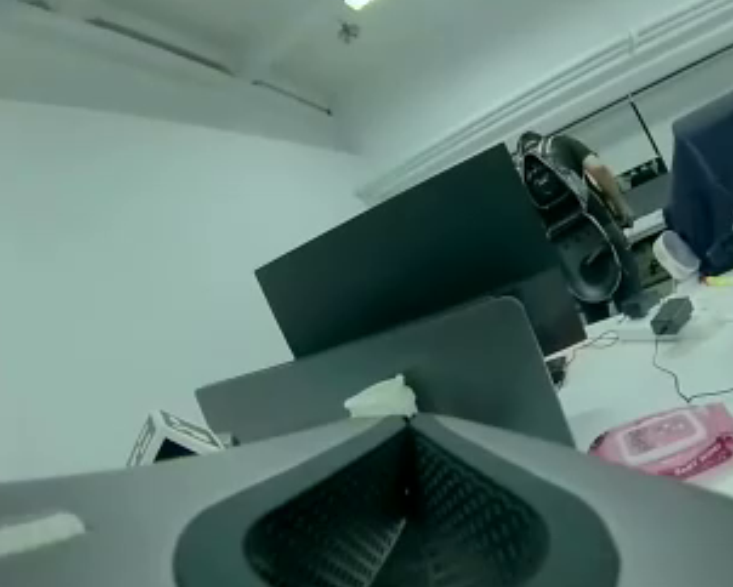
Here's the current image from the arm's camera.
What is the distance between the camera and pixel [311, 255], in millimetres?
About 755 millimetres from the camera.
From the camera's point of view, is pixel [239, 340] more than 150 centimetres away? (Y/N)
Y.
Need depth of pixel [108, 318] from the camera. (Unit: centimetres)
Its depth is about 153.2 centimetres.
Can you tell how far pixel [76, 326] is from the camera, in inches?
Approximately 55.8 inches.
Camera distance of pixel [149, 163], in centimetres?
Maybe 193.6 centimetres.
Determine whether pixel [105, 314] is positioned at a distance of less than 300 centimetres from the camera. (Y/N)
Y.
